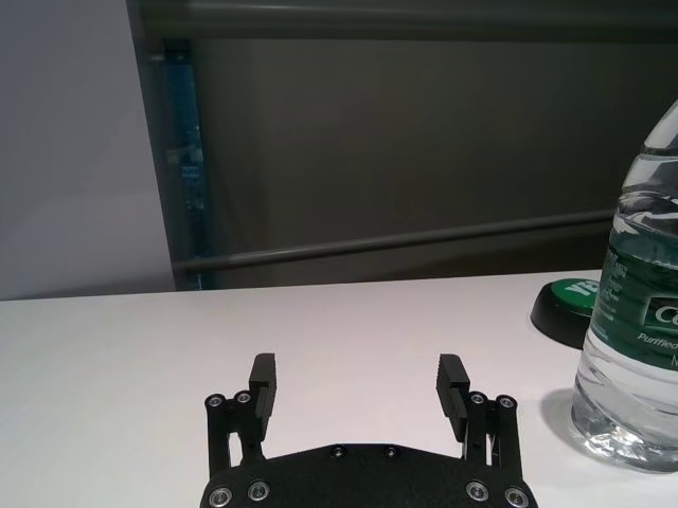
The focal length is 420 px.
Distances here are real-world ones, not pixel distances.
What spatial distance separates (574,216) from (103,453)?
3.037 feet

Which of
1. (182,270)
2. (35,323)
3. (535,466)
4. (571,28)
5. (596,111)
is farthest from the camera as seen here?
(596,111)

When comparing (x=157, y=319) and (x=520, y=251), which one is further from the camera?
(x=520, y=251)

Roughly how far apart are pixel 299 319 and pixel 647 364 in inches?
10.95

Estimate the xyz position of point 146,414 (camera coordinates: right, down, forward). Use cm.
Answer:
(-13.3, 11.1, 29.3)

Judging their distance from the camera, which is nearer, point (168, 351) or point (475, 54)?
point (168, 351)

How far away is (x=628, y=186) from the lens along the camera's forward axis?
0.708ft

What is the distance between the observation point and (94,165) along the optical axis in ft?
1.479

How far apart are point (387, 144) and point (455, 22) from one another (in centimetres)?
21.2

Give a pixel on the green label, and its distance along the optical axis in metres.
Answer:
(634,307), 0.213 metres

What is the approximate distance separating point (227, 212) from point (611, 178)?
2.712 feet

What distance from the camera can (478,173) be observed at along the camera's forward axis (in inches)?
31.99

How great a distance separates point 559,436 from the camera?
0.259m

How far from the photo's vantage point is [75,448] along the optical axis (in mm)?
266

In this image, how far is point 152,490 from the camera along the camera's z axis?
234 millimetres

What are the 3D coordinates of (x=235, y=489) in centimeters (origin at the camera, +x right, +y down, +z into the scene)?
(-2.3, 5.5, 9.8)

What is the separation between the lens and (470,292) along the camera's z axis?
44.9cm

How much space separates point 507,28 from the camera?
0.644 meters
